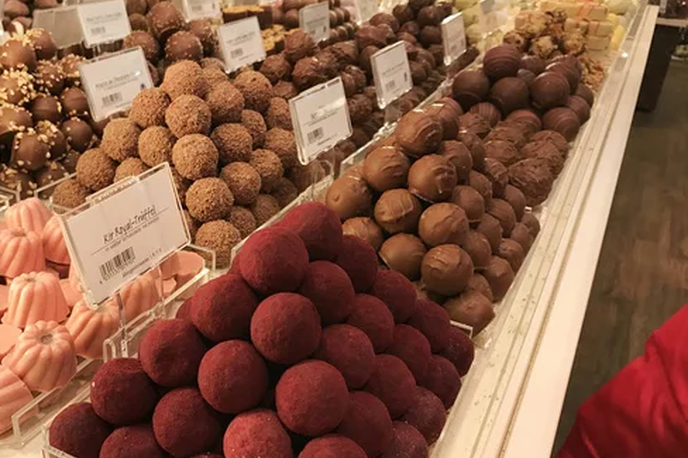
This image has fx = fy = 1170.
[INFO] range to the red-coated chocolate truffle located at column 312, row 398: 40.9 centimeters
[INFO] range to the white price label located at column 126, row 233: 49.3 centimeters
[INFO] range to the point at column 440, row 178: 56.3 centimeters
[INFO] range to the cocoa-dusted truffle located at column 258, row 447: 41.0 centimeters
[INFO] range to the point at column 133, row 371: 43.8 centimeters
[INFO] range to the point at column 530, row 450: 47.9 centimeters
